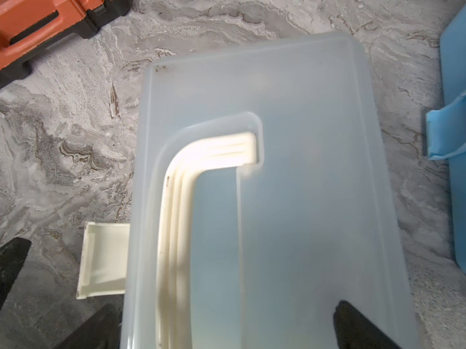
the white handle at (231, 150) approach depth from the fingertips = 5 cm.
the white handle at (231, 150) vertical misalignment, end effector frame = 6 cm up.
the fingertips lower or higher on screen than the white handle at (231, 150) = Lower.
